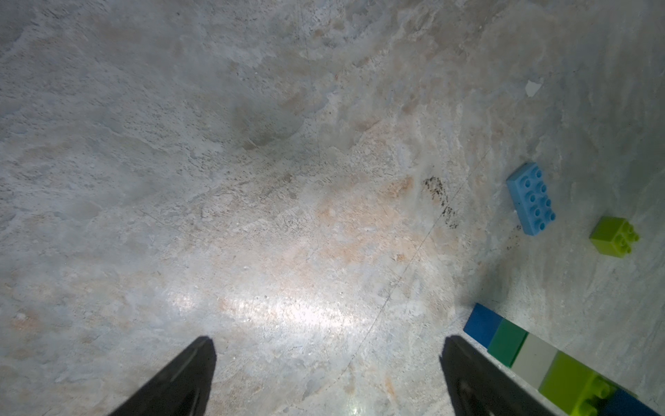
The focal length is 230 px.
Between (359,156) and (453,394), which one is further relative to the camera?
(359,156)

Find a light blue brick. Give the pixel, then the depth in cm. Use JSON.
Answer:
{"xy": [531, 198], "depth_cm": 23.2}

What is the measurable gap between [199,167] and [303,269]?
0.105 meters

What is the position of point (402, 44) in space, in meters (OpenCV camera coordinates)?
(0.060, -0.128, 0.190)

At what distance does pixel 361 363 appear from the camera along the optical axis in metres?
0.218

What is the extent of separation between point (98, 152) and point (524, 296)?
0.403 m

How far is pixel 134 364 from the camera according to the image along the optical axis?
0.169 meters

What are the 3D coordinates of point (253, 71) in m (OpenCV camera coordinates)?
(-0.053, -0.093, 0.164)

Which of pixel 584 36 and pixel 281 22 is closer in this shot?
pixel 281 22

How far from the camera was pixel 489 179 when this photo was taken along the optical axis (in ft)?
0.752

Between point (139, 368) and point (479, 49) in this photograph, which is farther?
point (479, 49)

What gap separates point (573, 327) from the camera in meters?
0.292

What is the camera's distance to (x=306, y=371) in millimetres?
205

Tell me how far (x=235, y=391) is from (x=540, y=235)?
0.337 m

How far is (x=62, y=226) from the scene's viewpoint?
14.8cm

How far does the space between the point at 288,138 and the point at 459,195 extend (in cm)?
16.6

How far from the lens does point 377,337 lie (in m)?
0.219

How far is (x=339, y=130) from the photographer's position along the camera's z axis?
7.29 inches
